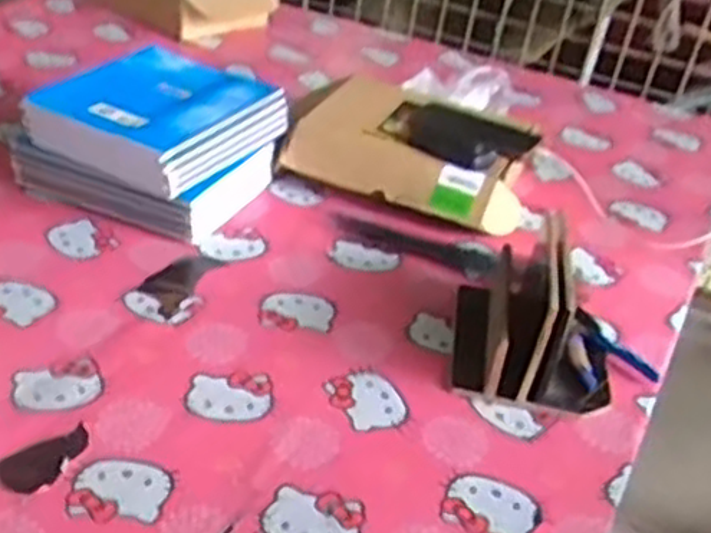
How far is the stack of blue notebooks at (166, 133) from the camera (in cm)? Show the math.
Edge pixels: (24, 97), (273, 177)
Actual size ≈ 32.1 cm
Apparent size = √((273 - 24)² + (177 - 97)²) = 262 px
Focal length ≈ 940 px
Depth = focal length · actual size / apparent size = 940 · 32.1 / 262 = 115.2 cm
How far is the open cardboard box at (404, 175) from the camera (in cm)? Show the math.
Edge pixels: (287, 138), (522, 210)
Actual size ≈ 32.4 cm
Apparent size = √((522 - 287)² + (210 - 138)²) = 246 px
Depth = focal length · actual size / apparent size = 940 · 32.4 / 246 = 123.8 cm
